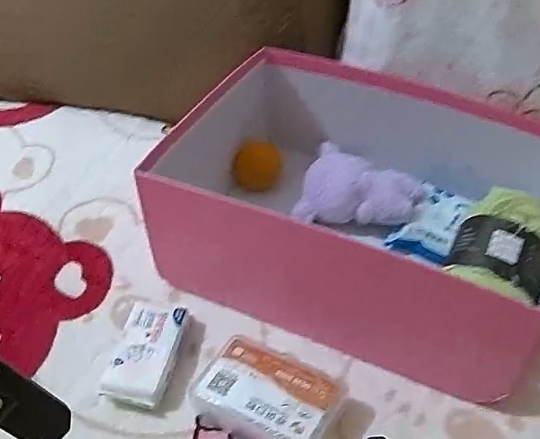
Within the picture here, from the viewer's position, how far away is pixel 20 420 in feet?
0.558

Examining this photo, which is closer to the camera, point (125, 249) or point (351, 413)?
point (351, 413)

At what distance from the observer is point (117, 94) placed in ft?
2.037

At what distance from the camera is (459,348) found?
349 millimetres

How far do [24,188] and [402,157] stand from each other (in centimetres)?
36.9

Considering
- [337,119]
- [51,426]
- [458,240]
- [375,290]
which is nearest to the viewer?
[51,426]

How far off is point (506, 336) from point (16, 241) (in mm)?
415

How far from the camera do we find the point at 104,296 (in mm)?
455

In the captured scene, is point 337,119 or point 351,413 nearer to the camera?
point 351,413

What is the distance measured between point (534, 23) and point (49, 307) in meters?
0.451

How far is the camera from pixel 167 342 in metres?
0.400

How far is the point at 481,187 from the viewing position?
502 mm

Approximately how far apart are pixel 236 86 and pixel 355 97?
0.344 ft

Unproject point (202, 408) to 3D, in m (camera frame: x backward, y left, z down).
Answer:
(-0.362, 0.043, 0.121)

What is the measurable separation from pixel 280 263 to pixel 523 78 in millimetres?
256

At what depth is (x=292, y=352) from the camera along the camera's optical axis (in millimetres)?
411

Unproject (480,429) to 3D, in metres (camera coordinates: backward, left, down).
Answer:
(-0.360, -0.145, 0.135)

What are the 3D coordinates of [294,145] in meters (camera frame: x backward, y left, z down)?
(-0.575, -0.024, -0.073)

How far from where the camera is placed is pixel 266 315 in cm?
42.6

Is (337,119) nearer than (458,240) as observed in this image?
No

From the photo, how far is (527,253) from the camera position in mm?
373

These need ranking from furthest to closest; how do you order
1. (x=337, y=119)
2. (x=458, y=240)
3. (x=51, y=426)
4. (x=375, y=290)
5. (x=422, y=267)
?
(x=337, y=119) > (x=458, y=240) > (x=375, y=290) > (x=422, y=267) > (x=51, y=426)

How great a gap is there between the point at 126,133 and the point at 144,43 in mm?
101
